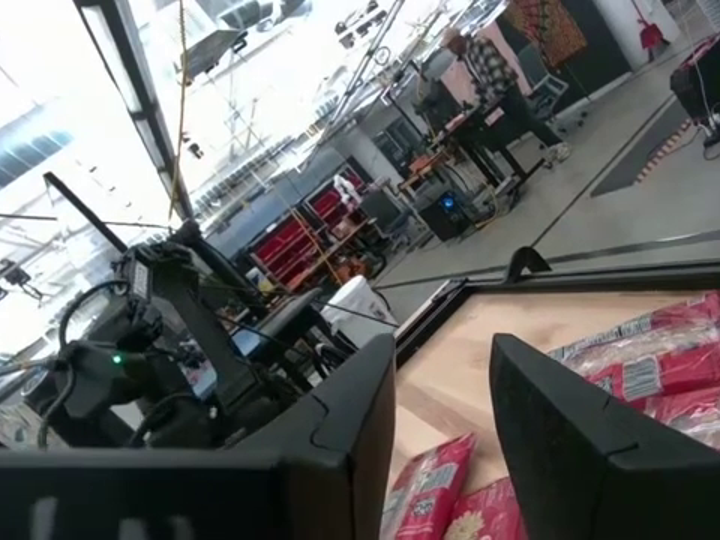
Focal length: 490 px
Question: How far is the spot at (704, 203) from where the picture was taken?
Answer: ~170.1 centimetres

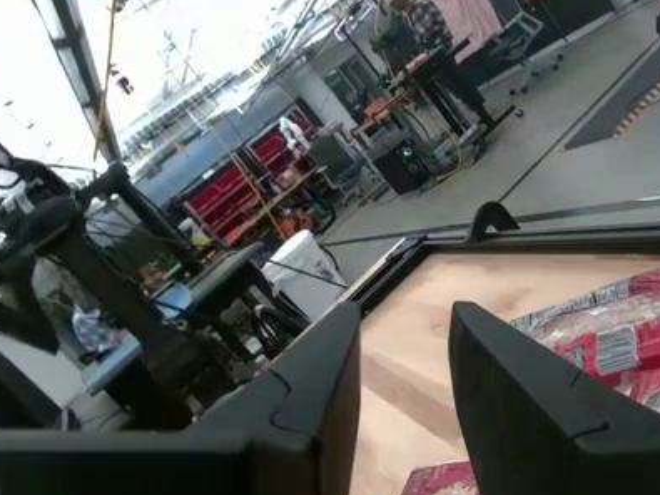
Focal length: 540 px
Question: How far is the spot at (433, 336) from where the picture was taken?
Answer: ~54.1 centimetres

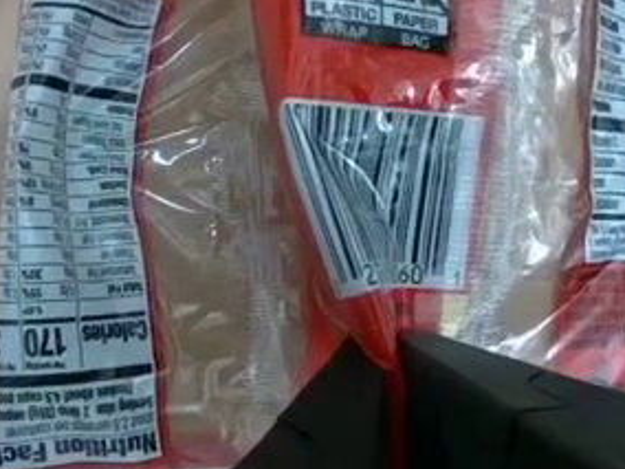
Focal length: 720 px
Question: How far is the spot at (419, 364) from where the picture was taken?
Answer: ~8.7 centimetres

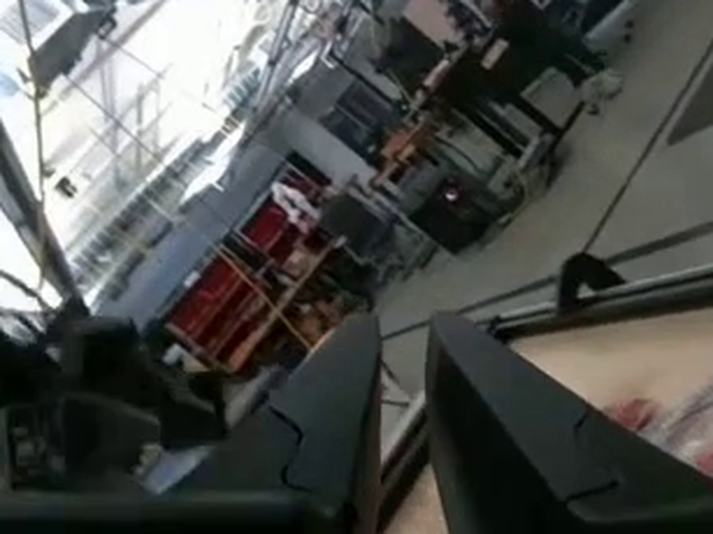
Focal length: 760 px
Question: How far is the spot at (270, 423) from where the picture was taken?
Answer: ~7.1 centimetres

